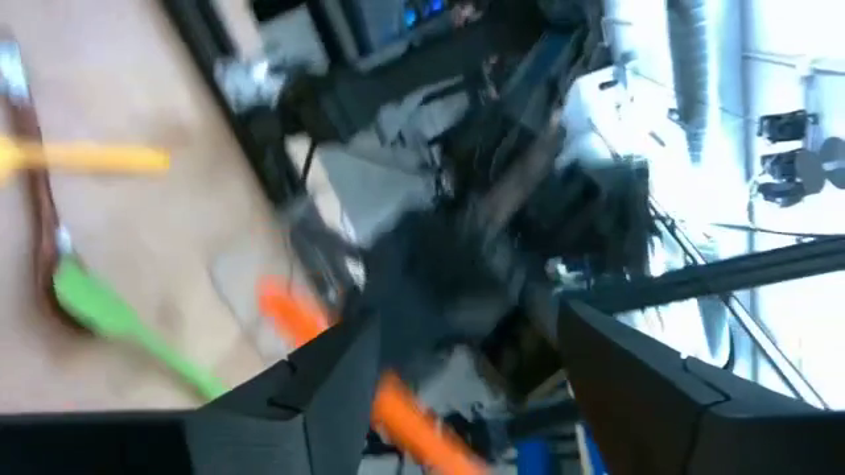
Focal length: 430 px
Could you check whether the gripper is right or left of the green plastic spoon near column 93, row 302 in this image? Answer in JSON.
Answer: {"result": "right"}
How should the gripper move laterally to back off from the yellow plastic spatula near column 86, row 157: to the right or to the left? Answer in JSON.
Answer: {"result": "right"}
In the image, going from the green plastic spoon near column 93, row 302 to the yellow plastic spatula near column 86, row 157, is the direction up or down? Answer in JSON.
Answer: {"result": "up"}
